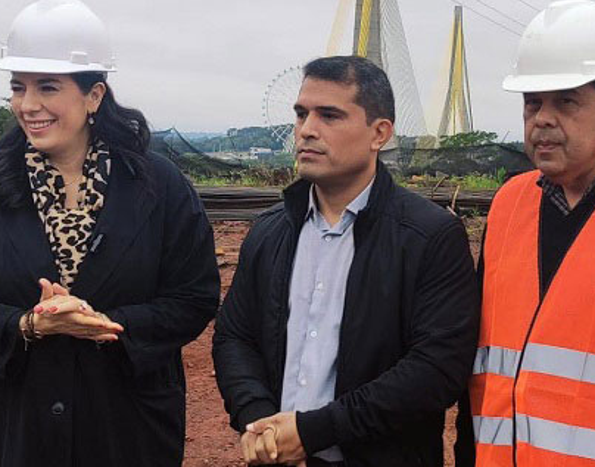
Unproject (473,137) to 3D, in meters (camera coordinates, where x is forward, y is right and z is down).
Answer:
(26.43, 4.73, -2.57)

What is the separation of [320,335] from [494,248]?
46 centimetres

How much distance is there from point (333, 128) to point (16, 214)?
0.85m

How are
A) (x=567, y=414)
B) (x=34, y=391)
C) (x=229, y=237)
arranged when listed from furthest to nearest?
(x=229, y=237), (x=34, y=391), (x=567, y=414)

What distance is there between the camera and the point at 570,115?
7.00 feet

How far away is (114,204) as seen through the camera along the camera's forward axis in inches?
102

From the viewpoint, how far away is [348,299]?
2.32 m

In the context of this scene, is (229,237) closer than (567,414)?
No

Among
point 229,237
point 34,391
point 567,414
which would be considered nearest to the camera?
point 567,414

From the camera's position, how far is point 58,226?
256 centimetres

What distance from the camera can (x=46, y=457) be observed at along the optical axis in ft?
8.18

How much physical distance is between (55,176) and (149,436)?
2.36ft

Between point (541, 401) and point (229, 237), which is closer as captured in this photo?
point (541, 401)

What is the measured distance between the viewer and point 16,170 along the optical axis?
260cm

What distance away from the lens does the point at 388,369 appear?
2.29 m

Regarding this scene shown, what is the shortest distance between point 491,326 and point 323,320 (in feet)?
1.29

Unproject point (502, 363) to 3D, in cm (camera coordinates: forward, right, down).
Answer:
(222, 47, 29)

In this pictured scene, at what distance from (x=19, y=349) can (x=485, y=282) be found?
115cm

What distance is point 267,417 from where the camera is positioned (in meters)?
2.30

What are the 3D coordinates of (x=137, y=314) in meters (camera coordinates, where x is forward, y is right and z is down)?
(2.52, -0.40, 0.20)

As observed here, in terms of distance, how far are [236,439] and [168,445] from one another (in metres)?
3.31

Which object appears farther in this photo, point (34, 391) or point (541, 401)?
point (34, 391)

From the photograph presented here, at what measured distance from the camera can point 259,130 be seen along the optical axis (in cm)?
2245
